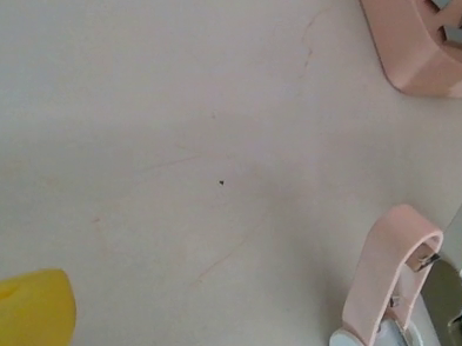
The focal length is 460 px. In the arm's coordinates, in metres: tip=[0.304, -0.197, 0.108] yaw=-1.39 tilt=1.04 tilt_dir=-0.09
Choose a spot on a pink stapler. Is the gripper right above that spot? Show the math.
Pink stapler: at (393, 274)
Spot straight below the gripper: (165, 336)
Error right in the picture ≈ 0.060 m
Error up in the picture ≈ 0.015 m
Picture right, in the arm's axes = (cos(yaw), sin(yaw)) = (cos(-1.39), sin(-1.39)) = (0.180, -0.984)
Picture up, in the arm's axes = (-sin(yaw), cos(yaw)) = (0.984, 0.180)
Move = error right · picture right + error up · picture up = 0.060 · (0.180, -0.984) + 0.015 · (0.984, 0.180) = (0.026, -0.056) m
Target = tip + move = (0.304, -0.197) + (0.026, -0.056) = (0.330, -0.253) m
Distance to move = √(0.026² + (-0.056)²) = 0.062 m
Lined up (within 0.02 m)? 0.062 ≥ 0.02, so no
